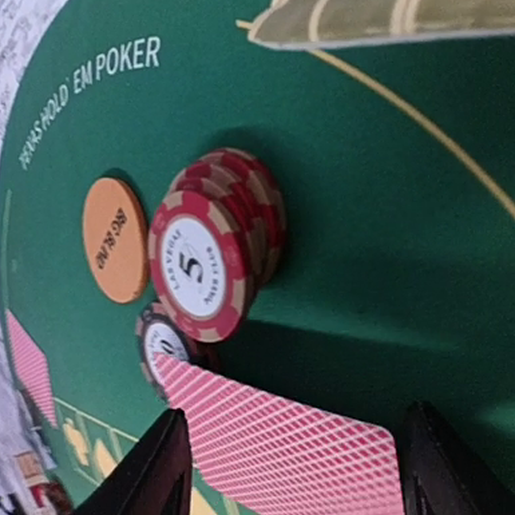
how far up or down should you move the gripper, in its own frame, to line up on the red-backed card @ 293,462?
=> down by 2.5 cm
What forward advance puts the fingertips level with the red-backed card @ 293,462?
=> 0.7 cm
